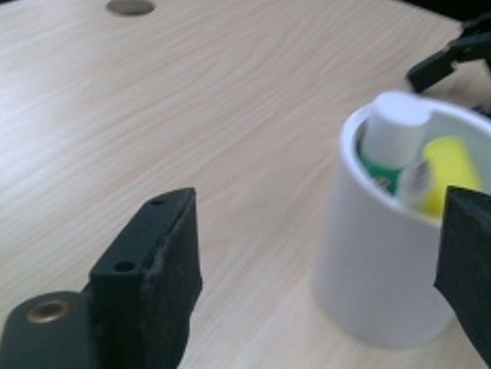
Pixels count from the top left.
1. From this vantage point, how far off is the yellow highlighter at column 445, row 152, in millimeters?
around 211 mm
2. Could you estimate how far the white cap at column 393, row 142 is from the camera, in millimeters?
around 200 mm
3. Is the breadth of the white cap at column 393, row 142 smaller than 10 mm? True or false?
false
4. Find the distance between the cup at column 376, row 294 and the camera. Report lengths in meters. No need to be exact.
around 0.21 m
